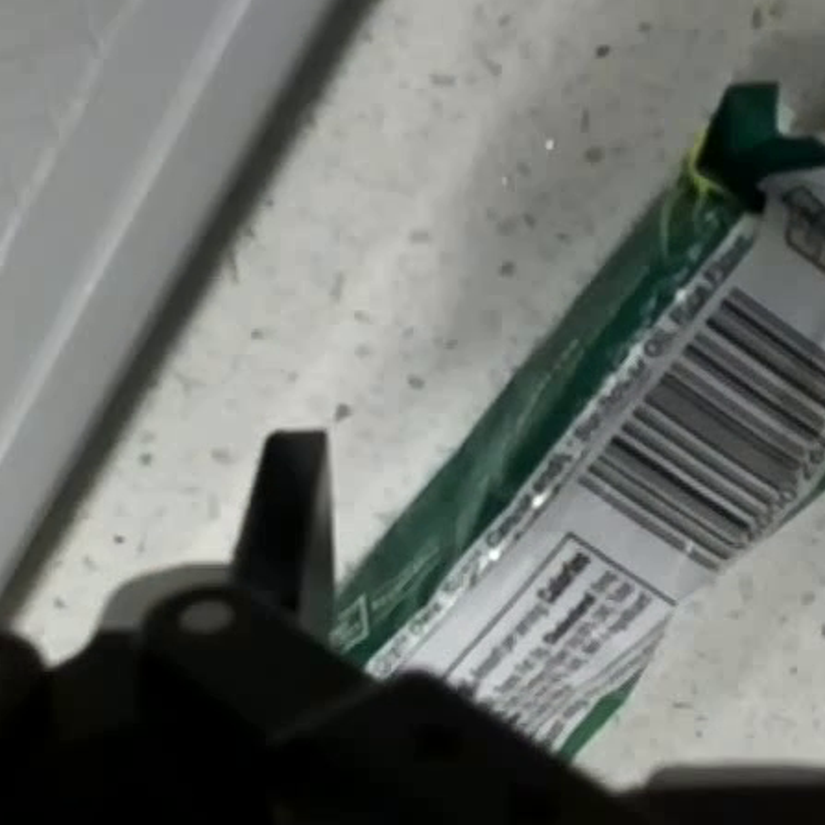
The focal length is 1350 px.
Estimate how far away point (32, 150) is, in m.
0.176
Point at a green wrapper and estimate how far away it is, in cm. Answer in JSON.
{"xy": [785, 305], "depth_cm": 16.5}
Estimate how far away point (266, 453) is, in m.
0.148
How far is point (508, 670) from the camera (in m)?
0.182
